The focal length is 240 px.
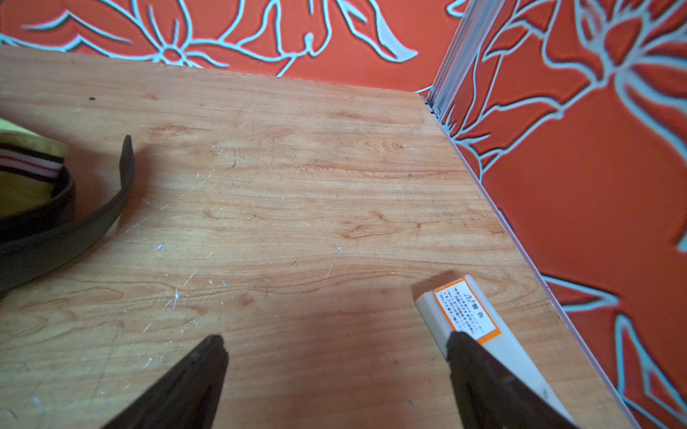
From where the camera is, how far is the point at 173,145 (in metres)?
0.256

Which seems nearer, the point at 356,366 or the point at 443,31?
the point at 356,366

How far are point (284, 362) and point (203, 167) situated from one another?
189mm

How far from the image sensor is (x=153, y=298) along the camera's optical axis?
6.43 inches

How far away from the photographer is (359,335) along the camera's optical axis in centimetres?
17.1

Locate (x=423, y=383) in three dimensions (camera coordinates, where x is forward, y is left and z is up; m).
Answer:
(0.159, -0.057, -0.106)

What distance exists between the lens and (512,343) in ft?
0.556

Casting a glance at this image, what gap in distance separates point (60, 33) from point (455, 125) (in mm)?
620

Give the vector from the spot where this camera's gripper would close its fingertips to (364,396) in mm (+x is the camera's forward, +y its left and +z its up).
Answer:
(55, -16, -57)

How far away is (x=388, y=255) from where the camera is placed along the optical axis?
216 mm

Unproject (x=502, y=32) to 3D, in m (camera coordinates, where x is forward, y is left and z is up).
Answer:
(0.329, -0.228, 0.228)

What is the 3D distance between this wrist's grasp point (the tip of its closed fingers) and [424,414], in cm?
10.1

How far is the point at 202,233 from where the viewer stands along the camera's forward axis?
19.9cm

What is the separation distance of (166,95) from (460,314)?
0.400m

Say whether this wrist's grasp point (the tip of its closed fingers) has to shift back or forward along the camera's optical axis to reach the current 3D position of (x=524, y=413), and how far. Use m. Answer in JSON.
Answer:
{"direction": "back", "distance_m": 0.035}

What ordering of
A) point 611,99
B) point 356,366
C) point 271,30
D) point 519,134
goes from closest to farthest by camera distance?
point 356,366 → point 611,99 → point 519,134 → point 271,30

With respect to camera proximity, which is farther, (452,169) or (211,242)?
(452,169)

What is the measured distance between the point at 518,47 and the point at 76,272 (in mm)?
494

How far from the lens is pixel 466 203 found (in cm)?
28.0

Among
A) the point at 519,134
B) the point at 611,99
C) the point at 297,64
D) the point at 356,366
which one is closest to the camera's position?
the point at 356,366

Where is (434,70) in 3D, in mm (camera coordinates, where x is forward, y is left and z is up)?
(456, -186, 247)

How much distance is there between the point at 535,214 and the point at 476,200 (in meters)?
0.070

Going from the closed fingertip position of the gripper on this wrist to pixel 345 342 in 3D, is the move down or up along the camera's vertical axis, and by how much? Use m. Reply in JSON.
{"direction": "down", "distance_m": 0.035}

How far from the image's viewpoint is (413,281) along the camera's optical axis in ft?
0.666

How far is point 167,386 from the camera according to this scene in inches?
2.68

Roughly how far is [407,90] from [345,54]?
0.139 meters

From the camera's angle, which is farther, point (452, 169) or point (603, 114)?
point (452, 169)
